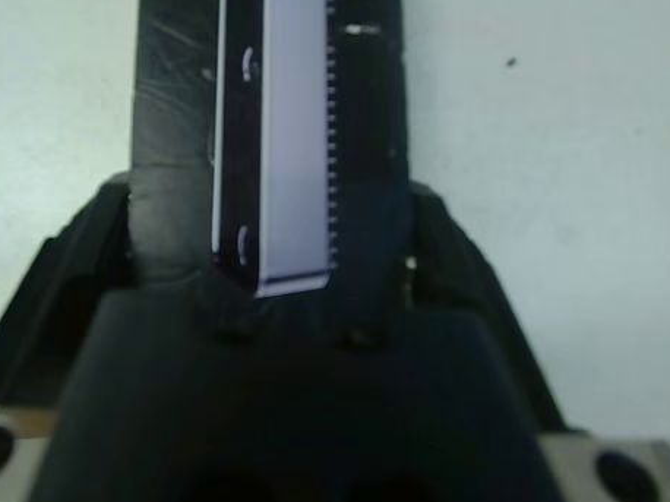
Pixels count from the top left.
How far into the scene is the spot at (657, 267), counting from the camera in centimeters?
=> 12.9
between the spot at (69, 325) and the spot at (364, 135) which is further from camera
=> spot at (364, 135)
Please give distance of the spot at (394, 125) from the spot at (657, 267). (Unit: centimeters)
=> 8.6
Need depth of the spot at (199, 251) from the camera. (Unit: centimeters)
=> 8.1
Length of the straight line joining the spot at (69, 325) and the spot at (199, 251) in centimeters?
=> 2.6
